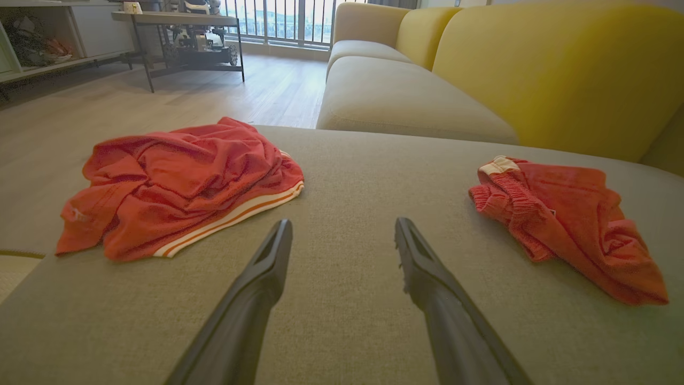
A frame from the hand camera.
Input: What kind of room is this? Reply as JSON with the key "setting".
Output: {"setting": "living room"}
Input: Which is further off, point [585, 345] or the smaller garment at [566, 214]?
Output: The smaller garment at [566, 214].
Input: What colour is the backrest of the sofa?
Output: The backrest of the sofa is yellow.
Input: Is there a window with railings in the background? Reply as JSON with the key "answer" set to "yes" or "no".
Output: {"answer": "yes"}
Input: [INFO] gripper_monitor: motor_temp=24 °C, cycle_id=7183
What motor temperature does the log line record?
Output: 24 °C
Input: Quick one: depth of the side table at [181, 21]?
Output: About 1.514 metres.
